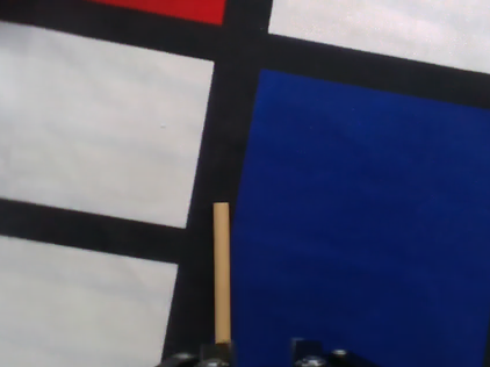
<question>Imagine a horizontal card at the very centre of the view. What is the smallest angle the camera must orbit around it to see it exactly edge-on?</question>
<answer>88°</answer>
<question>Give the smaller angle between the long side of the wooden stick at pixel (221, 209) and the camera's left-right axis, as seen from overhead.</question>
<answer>90°</answer>
